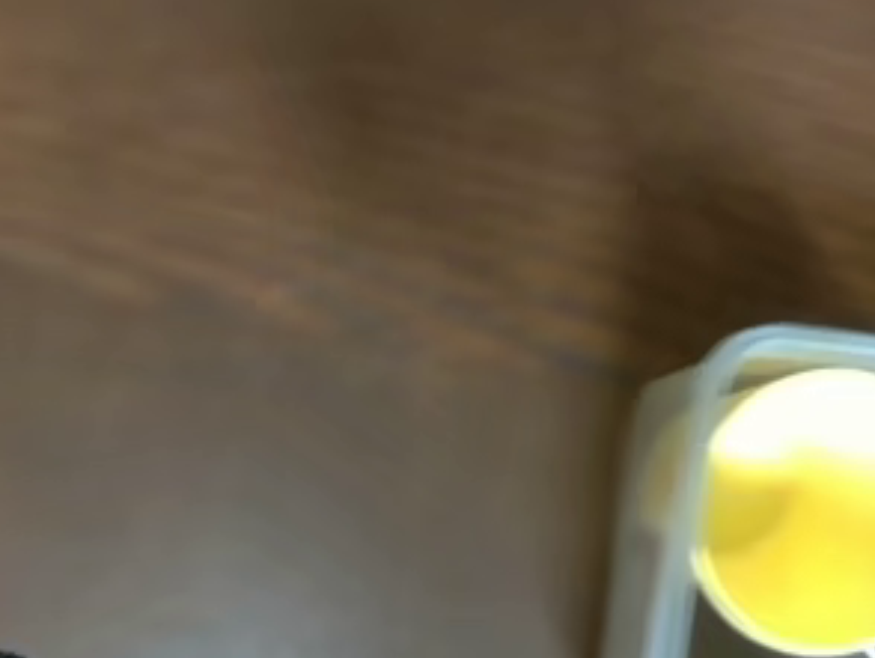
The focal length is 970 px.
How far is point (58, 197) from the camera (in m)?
0.326
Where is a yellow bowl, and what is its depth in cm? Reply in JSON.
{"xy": [834, 540], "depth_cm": 29.6}
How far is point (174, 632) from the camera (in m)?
0.323
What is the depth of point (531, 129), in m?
0.344
